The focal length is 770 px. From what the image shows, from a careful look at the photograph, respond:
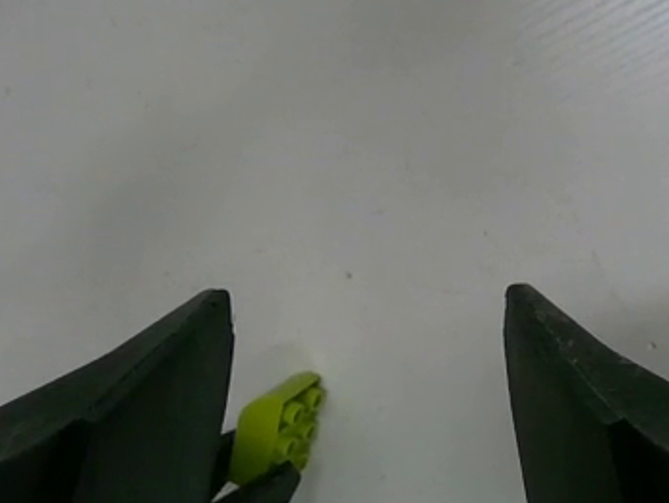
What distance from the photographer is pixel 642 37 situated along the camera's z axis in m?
0.248

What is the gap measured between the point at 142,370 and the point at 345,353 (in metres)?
0.234

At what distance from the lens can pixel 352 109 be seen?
31.1 centimetres

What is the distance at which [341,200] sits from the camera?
0.322 metres

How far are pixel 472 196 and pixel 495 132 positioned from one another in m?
0.026

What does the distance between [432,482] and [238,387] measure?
10.3 centimetres

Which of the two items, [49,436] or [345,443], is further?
[345,443]

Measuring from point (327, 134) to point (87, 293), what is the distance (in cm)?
17.2

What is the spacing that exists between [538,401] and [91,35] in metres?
0.331

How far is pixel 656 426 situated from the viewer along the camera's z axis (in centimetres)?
7.9

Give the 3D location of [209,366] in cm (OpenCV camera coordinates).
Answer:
(-2.1, 2.0, 13.5)

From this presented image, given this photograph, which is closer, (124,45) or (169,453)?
(169,453)

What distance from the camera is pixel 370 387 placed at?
332 mm

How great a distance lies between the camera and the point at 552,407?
0.338 ft

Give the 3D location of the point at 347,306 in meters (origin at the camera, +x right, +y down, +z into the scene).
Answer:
(0.006, 0.023, 0.330)

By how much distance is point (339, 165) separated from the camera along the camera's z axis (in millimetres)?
319

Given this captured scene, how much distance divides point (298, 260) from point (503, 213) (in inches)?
3.82

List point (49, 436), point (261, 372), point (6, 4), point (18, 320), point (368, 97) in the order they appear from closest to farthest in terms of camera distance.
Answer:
point (49, 436) → point (368, 97) → point (261, 372) → point (6, 4) → point (18, 320)

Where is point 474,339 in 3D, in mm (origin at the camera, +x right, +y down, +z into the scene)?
(56, 35, 302)

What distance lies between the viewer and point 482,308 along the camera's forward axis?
29.8cm

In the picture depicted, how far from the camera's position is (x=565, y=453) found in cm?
9.6

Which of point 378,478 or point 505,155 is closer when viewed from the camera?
point 505,155

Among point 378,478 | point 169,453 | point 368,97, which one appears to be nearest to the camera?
point 169,453
